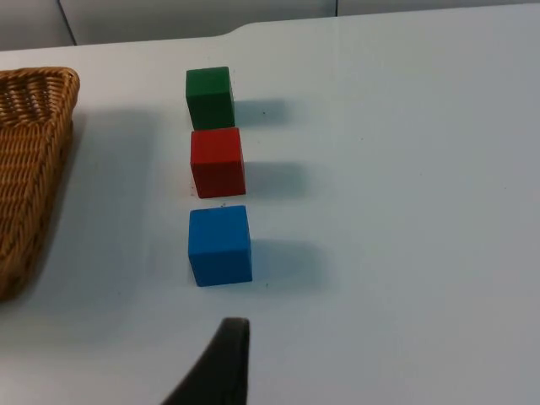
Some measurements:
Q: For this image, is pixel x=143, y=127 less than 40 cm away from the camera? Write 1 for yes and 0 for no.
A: 0
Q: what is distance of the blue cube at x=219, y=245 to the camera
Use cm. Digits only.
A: 41.3
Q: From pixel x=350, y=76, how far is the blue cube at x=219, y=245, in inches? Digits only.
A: 12.4
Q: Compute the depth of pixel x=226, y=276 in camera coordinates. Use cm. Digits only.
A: 43.9
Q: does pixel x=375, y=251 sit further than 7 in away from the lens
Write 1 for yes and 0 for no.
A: 1
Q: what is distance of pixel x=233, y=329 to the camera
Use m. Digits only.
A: 0.107
